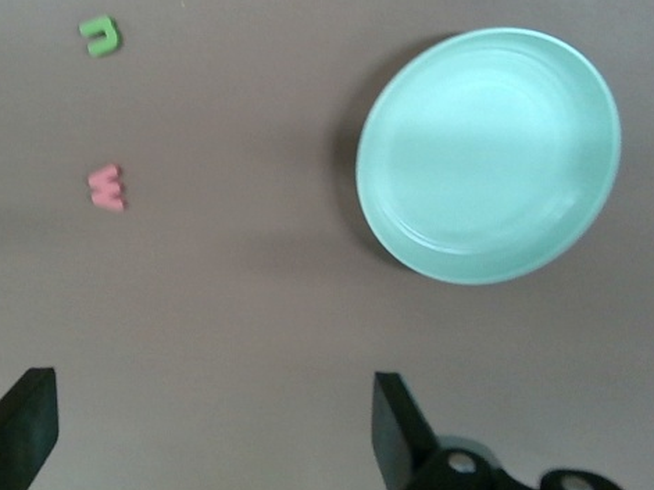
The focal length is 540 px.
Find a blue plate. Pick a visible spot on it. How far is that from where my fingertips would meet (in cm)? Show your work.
Where the fingertips would meet: at (219, 383), depth: about 16.4 cm
Blue plate: at (490, 143), depth: about 42.0 cm
Ahead = object depth - fingertip depth = 42.0 - 16.4 = 25.6 cm
Right of the fingertips: about 19.6 cm
Down from the fingertips: about -9.5 cm
Total distance = sqrt(ahead^2 + right^2 + down^2) = sqrt(25.6^2 + 19.6^2 + (-9.5)^2) = 33.6 cm
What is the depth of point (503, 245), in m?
0.439
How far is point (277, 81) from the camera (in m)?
0.408
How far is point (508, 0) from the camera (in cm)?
39.4
